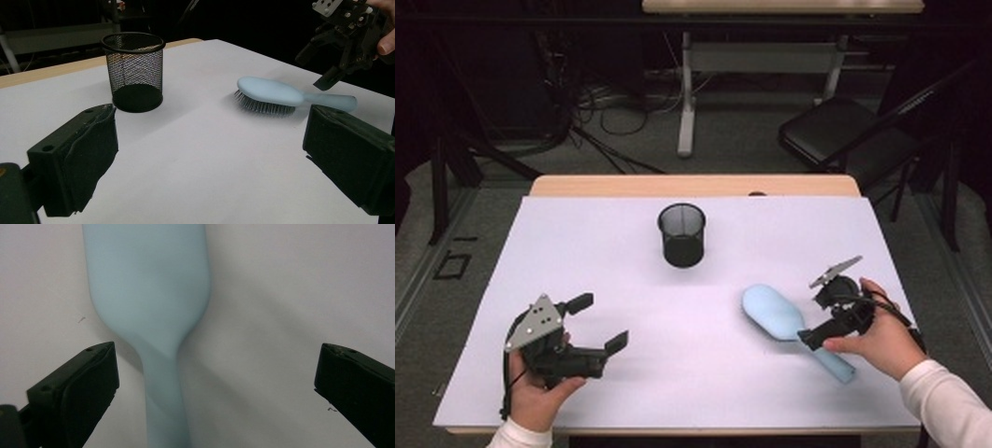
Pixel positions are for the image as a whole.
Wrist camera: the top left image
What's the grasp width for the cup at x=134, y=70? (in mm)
76

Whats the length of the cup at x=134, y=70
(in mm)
126

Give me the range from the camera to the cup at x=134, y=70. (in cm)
27.4

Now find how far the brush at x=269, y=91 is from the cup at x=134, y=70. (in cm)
21.6

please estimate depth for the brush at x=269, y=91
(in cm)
33.7

